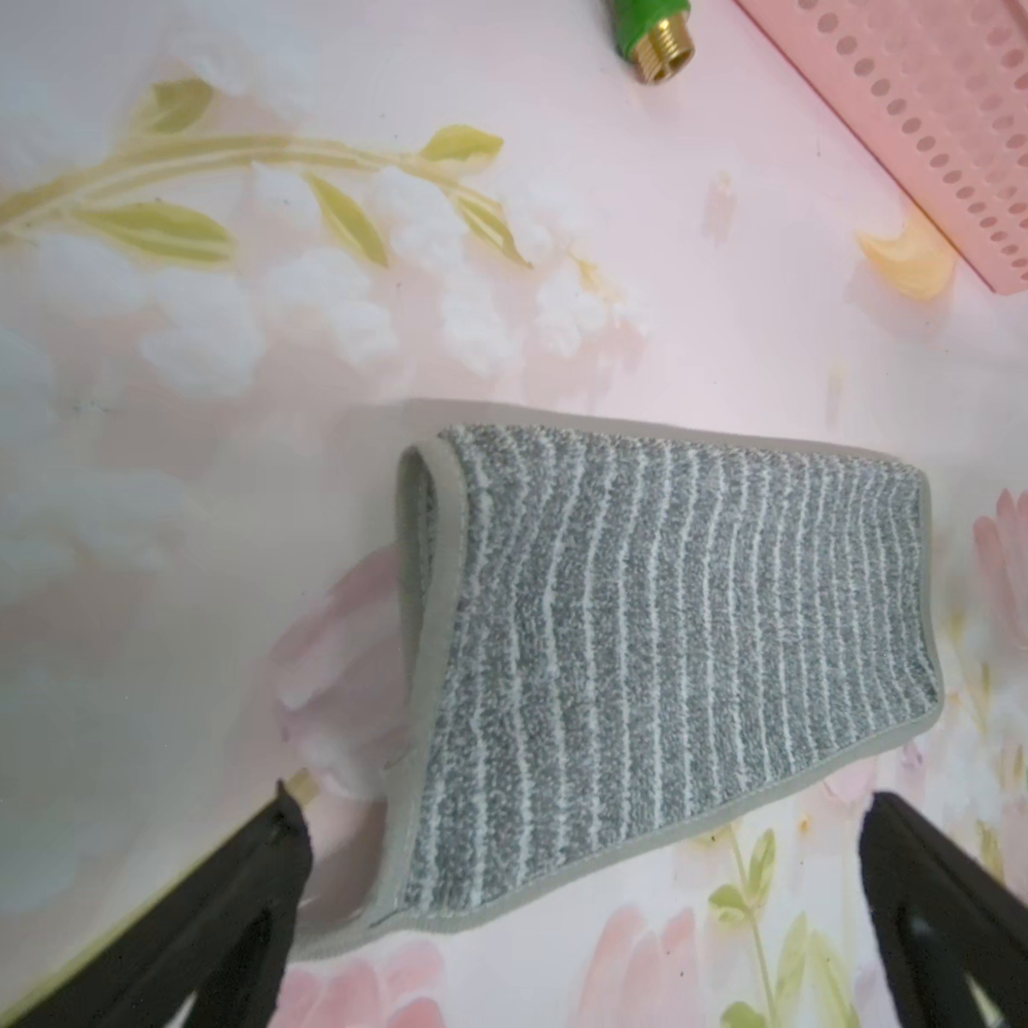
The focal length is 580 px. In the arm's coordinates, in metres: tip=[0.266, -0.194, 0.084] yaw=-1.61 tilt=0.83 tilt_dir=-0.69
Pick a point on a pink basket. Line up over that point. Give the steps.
Pink basket: pixel (958, 83)
Where the gripper would land: (442, 742)
Offset right in the picture ≈ 0.228 m
Offset up in the picture ≈ 0.262 m
Picture right, in the arm's axes = (cos(yaw), sin(yaw)) = (cos(-1.61), sin(-1.61)) = (-0.039, -0.999)
Picture up, in the arm's axes = (-sin(yaw), cos(yaw)) = (0.999, -0.039)
Move = offset right * picture right + offset up * picture up = 0.228 * (-0.039, -0.999) + 0.262 * (0.999, -0.039) = (0.253, -0.238) m
New position = tip + move = (0.266, -0.194) + (0.253, -0.238) = (0.519, -0.432) m
Length of the move = sqrt(0.253^2 + (-0.238)^2) = 0.347 m
Already lined up (within 0.02 m)? 0.347 >= 0.02, so no
